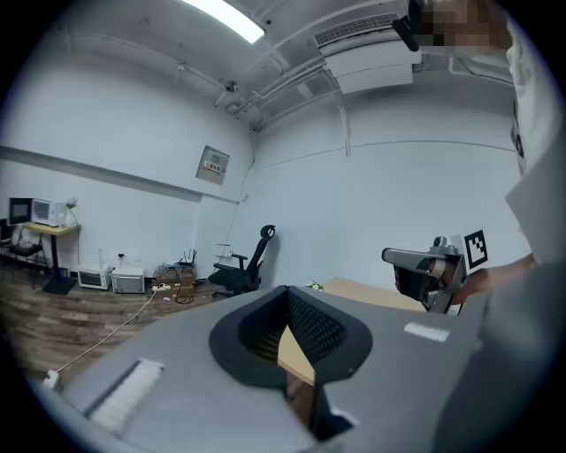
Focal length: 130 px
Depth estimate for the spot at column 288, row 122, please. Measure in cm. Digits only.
187.0
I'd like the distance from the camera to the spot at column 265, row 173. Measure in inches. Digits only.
80.0
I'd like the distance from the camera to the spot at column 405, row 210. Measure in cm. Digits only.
87.6
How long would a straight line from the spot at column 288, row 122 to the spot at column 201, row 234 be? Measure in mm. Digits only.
2278
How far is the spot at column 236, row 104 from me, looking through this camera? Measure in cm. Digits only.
165.6
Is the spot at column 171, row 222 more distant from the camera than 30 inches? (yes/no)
Yes
